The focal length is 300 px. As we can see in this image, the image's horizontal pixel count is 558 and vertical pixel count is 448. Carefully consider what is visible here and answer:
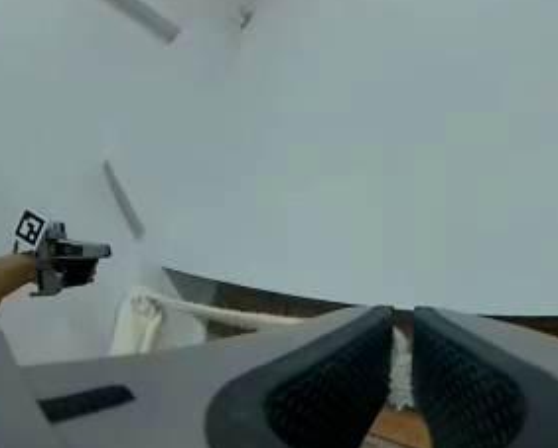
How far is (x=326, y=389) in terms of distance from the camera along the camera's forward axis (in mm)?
79

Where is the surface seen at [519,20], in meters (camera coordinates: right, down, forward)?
(0.220, -0.202, 0.180)

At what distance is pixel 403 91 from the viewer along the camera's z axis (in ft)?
0.966

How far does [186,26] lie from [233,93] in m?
0.445

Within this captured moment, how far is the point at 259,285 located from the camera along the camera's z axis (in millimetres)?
431

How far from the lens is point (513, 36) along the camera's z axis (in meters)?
0.185

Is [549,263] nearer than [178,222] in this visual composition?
Yes

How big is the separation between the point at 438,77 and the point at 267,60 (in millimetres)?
576

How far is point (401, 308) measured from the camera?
233 mm

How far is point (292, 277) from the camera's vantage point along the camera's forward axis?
14.60 inches

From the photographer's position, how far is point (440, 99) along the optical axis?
0.807 feet

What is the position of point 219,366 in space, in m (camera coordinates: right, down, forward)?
(-0.016, 0.035, 0.078)

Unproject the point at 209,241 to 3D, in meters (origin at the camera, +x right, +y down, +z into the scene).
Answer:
(-0.134, 0.035, 0.625)

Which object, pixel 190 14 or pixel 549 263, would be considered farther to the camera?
pixel 190 14

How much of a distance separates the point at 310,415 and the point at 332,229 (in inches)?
10.45

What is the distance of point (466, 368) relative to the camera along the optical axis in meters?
0.069

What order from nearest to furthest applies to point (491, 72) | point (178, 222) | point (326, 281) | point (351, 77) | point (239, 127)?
point (491, 72) < point (326, 281) < point (351, 77) < point (239, 127) < point (178, 222)

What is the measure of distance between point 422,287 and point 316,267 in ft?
0.451

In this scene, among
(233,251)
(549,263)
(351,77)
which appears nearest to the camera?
(549,263)

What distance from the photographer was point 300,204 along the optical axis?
1.303 ft

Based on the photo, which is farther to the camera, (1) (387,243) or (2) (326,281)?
(2) (326,281)

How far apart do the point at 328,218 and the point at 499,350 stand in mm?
285

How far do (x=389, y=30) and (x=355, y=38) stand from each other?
0.078 meters
